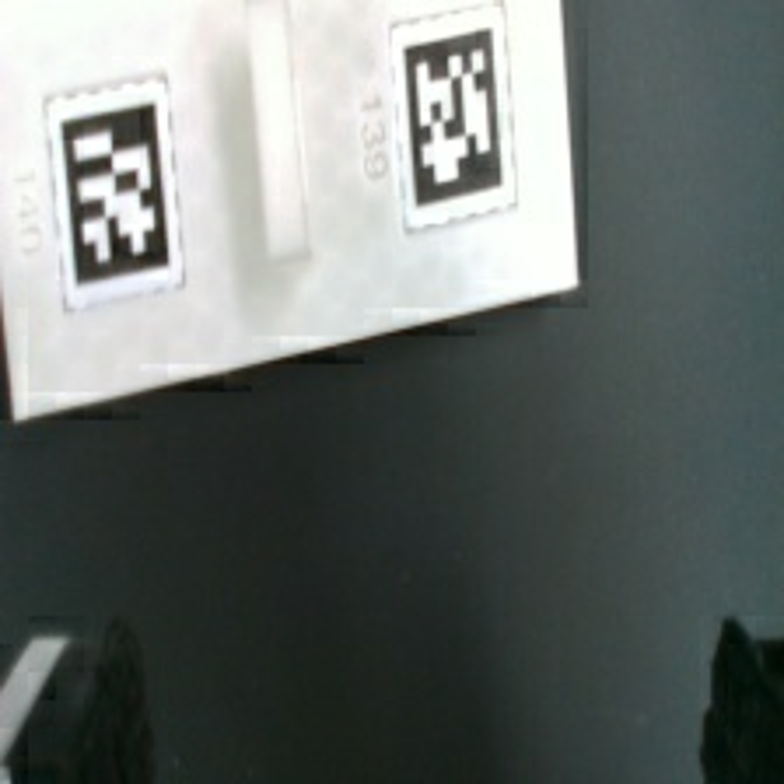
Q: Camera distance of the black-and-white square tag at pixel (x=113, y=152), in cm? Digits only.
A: 11.8
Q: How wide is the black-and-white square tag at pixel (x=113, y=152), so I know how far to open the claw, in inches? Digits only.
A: 0.9
